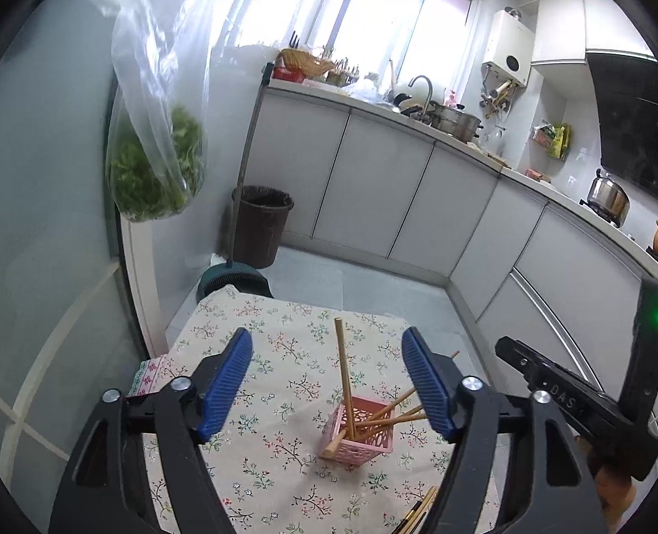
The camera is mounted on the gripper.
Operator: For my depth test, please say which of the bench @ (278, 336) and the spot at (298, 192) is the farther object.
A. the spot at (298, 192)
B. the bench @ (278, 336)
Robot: A. the spot at (298, 192)
